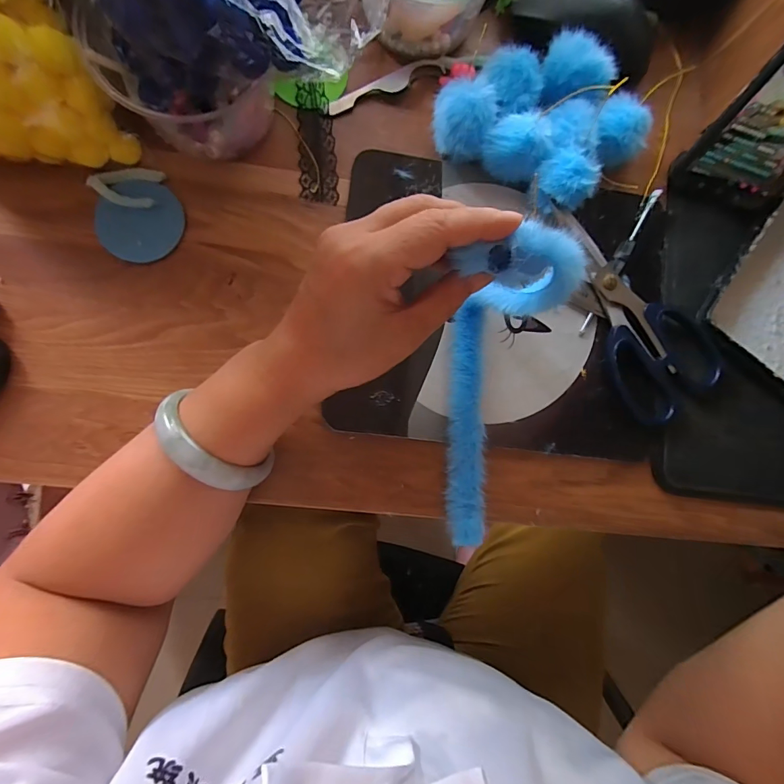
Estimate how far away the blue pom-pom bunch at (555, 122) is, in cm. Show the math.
Edge pixels: (441, 157), (604, 45)
Actual size across the view ~ 14.4 cm
Size in pixels = sqrt((604 - 441)**2 + (157 - 45)**2) = 198 px
Focal length ~ 410 px
Depth = focal length * actual size / size in pixels = 410 * 14.4 / 198 = 29.8 cm
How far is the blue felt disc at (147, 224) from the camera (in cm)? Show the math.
Edge pixels: (94, 222), (185, 222)
Actual size across the view ~ 6.3 cm
Size in pixels = 185 - 94 = 91 px
Depth = focal length * actual size / size in pixels = 410 * 6.3 / 91 = 28.4 cm
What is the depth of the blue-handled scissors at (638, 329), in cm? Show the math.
Edge pixels: (568, 211), (641, 425)
Actual size across the view ~ 16.8 cm
Size in pixels = sqrt((641 - 568)**2 + (425 - 211)**2) = 226 px
Depth = focal length * actual size / size in pixels = 410 * 16.8 / 226 = 30.5 cm
